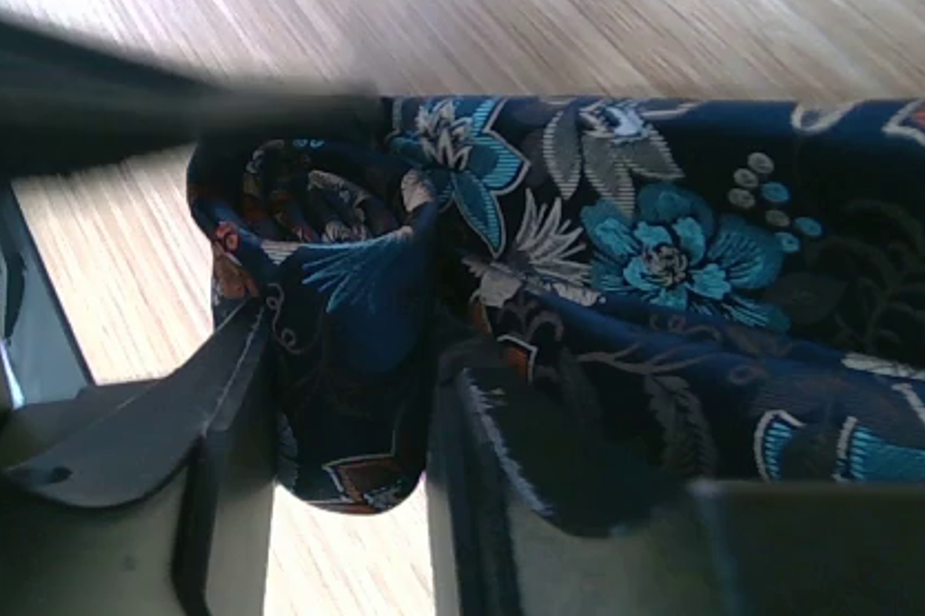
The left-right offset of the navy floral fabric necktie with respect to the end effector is 5 cm right.
